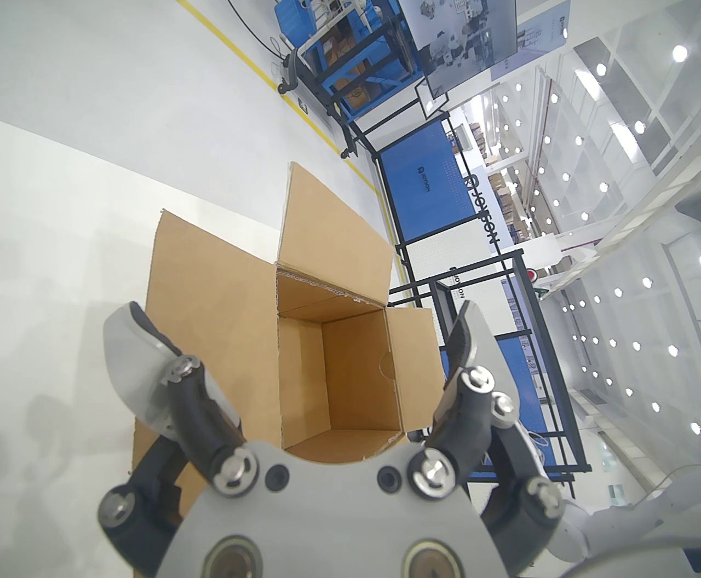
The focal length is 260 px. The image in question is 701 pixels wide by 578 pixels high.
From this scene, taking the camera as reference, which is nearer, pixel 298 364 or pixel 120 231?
pixel 120 231

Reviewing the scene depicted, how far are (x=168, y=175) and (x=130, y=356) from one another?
4.146 feet

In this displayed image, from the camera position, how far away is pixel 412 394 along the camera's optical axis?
0.480 metres

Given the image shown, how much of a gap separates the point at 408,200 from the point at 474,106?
2013 mm

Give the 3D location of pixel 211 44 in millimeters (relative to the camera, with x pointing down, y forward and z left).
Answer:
(-1506, 1475, 749)

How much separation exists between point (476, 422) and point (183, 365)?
0.291 feet

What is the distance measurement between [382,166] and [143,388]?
417.1 centimetres

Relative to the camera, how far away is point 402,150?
3.598 meters

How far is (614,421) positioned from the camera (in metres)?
3.843

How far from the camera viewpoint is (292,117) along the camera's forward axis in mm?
2109

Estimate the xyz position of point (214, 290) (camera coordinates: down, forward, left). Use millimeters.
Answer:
(-2, 188, 87)

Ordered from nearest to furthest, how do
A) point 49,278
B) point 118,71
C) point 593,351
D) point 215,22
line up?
point 49,278 < point 118,71 < point 215,22 < point 593,351

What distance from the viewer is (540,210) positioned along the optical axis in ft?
14.764

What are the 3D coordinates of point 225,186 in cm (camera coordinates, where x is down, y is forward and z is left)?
(-54.4, 131.0, 55.4)

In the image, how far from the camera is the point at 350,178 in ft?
9.278

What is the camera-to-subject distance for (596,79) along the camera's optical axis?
2.963 m

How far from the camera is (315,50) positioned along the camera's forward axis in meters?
2.739

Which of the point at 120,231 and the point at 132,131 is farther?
the point at 132,131

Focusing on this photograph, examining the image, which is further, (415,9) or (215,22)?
(415,9)

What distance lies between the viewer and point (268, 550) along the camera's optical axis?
0.046 meters

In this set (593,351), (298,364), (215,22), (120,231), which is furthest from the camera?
(593,351)

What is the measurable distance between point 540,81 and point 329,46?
10.037 feet

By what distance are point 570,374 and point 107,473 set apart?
20.474ft
